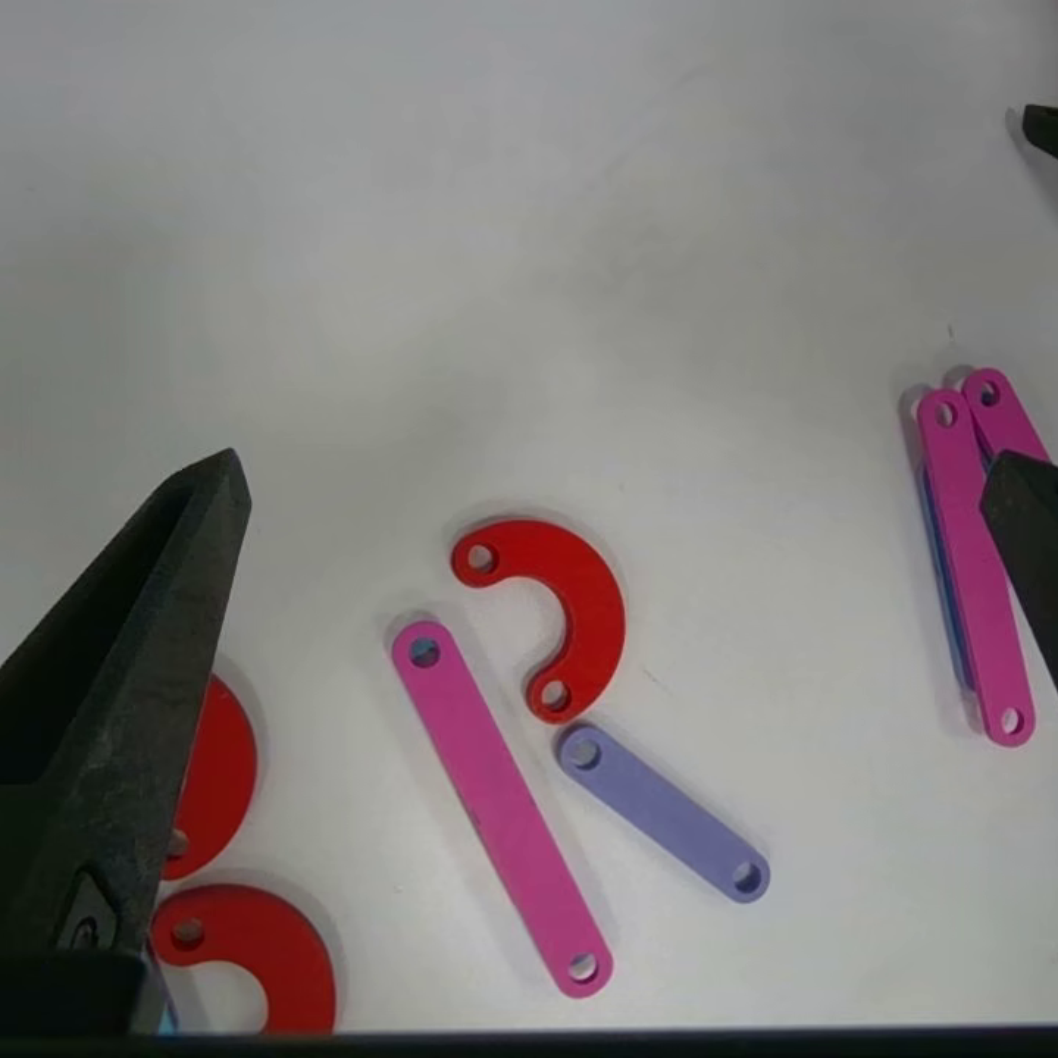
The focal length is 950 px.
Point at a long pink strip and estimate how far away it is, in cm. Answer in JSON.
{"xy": [947, 428], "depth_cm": 33.9}
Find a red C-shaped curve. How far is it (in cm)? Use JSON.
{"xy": [509, 548], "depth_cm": 30.9}
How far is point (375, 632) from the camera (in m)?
0.302
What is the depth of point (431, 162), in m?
0.316
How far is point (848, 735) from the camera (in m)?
0.335
